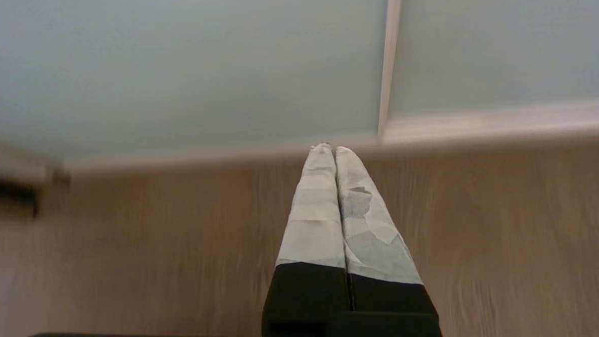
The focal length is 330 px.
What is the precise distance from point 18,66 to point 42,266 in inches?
27.05

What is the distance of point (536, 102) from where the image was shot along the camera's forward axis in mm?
559

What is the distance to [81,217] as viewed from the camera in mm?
922

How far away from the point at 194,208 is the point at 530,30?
2.589ft

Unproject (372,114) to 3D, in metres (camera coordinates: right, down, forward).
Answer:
(0.137, -0.099, 0.602)

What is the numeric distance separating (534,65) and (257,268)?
26.64 inches

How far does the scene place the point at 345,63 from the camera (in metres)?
0.454

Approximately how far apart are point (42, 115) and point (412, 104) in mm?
678

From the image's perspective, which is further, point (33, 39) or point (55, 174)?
point (55, 174)

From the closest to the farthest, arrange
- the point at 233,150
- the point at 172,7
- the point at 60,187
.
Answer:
1. the point at 172,7
2. the point at 233,150
3. the point at 60,187

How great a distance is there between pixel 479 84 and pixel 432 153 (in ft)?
0.967

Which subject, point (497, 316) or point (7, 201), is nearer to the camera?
point (497, 316)

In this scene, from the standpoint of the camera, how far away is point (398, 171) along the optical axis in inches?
31.70

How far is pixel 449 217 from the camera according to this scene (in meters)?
0.755

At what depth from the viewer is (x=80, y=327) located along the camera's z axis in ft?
2.656

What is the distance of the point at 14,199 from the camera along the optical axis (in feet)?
3.027

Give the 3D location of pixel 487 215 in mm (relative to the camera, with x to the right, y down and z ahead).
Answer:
(437, 109, 742)

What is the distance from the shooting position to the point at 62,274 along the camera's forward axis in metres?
0.878

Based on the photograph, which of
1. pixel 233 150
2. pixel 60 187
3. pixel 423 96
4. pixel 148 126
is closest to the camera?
pixel 423 96

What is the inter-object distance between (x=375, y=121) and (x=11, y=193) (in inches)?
40.99

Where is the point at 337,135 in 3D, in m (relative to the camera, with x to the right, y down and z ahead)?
(0.083, -0.072, 0.703)

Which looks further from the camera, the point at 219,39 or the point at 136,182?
the point at 136,182

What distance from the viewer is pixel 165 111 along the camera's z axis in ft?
1.958
